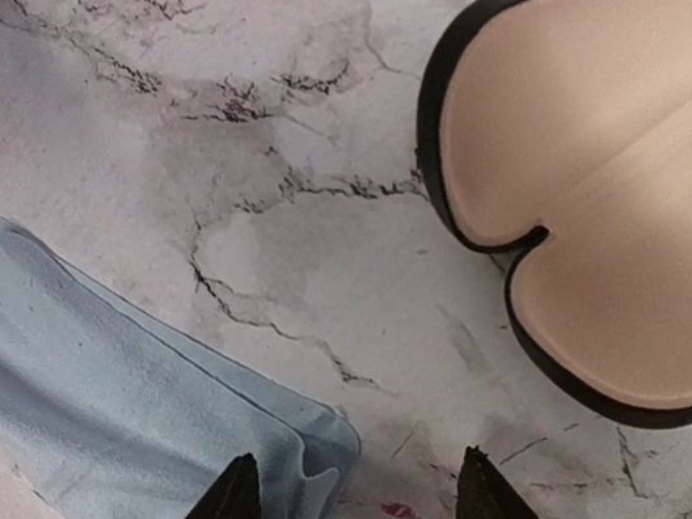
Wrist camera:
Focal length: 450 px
Input: If you measured from the camera, would the spot at [538, 74] or the spot at [332, 243] be closer?
Output: spot at [538, 74]
Input: How far does the light blue cloth seen at [115, 396] lie from the point of view of this shot (millimeters)?
Output: 103
Input: For this image, determine the depth of the spot at [54, 127]. [millimeters]
Output: 115
Input: Where along the depth axis is the spot at [41, 203], counting from the camera (millimeters)?
Output: 112
